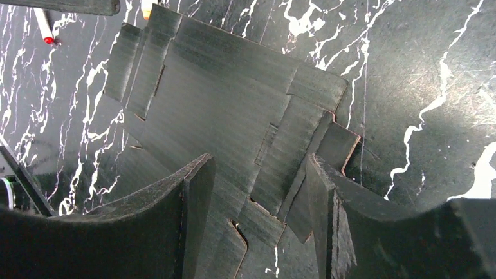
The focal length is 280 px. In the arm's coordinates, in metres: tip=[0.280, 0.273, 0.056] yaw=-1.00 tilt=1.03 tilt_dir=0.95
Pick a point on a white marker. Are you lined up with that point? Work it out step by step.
White marker: at (44, 20)
Spot straight below the gripper: (293, 156)
Gap right in the image ≈ -0.346 m
Gap up in the image ≈ 0.165 m
Image right, in the arm's axes = (cos(yaw), sin(yaw)) = (cos(-1.00), sin(-1.00)) = (0.540, -0.841)
Image up, in the arm's axes = (-sin(yaw), cos(yaw)) = (0.841, 0.540)
Move = gap right × image right + gap up × image up = -0.346 × (0.540, -0.841) + 0.165 × (0.841, 0.540) = (-0.048, 0.380) m
New position = tip + move = (0.280, 0.273) + (-0.048, 0.380) = (0.232, 0.653) m
Length of the move = √((-0.048)² + 0.380²) = 0.383 m
Lined up (within 0.02 m)? 0.383 ≥ 0.02, so no
